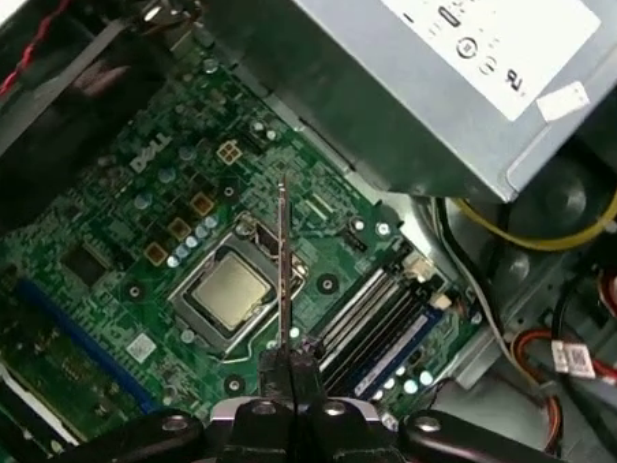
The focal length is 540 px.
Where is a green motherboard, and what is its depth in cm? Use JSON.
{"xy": [130, 303], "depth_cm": 29.8}
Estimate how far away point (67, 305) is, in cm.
29.6
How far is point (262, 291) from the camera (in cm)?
29.4
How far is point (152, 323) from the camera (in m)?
0.297
